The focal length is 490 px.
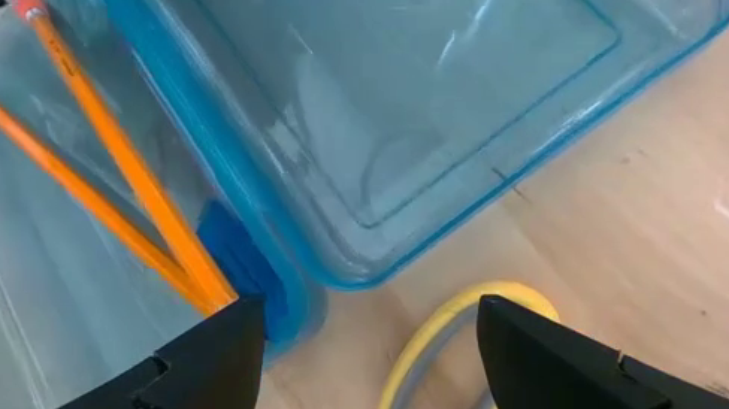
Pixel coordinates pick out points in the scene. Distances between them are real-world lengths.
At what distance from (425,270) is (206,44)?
116 mm

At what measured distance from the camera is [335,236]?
155mm

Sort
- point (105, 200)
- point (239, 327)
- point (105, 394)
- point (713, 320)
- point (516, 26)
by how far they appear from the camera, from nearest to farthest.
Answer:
point (105, 394), point (239, 327), point (713, 320), point (516, 26), point (105, 200)

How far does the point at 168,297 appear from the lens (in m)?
0.172

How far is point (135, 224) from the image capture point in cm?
17.9

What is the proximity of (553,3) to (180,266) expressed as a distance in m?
0.146

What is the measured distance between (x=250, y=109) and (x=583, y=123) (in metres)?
0.106

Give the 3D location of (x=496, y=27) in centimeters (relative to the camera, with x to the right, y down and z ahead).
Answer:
(3.9, -5.2, 14.9)

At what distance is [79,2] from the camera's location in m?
0.203

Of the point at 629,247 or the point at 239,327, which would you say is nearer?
the point at 239,327

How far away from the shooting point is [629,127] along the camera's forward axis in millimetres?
136

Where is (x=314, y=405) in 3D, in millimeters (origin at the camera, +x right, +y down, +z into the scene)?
(-16, 64, 151)

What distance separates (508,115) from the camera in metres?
0.145

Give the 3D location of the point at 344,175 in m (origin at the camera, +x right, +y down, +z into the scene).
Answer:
(-0.007, -0.009, 0.157)

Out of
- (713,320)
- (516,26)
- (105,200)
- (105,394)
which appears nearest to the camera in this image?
(105,394)

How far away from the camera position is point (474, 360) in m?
0.138

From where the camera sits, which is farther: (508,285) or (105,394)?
(508,285)

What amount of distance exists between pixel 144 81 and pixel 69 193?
0.187 ft

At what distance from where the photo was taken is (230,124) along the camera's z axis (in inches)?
6.76

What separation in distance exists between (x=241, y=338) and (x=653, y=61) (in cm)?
12.7

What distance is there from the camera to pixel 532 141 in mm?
142

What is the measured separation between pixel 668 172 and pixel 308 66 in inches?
4.37

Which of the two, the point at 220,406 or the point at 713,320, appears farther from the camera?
the point at 713,320
